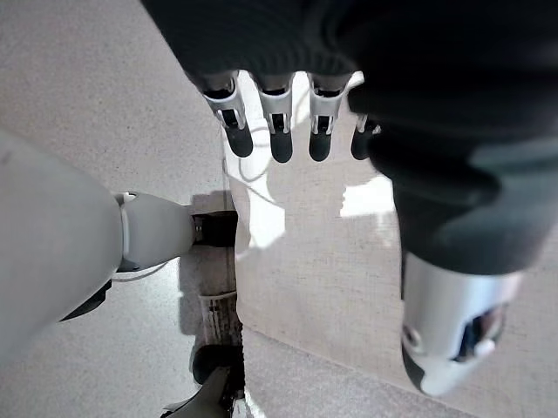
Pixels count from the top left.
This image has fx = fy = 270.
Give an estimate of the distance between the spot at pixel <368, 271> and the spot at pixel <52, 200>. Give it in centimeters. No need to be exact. 24 cm
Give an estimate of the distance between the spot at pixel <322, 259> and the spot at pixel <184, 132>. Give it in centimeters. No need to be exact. 46 cm
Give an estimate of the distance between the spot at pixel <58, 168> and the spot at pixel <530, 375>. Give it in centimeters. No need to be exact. 33 cm
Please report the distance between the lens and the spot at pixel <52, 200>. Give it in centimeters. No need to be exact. 16 cm
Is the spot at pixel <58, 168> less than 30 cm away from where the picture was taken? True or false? true
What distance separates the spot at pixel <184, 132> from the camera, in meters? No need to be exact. 0.58 m
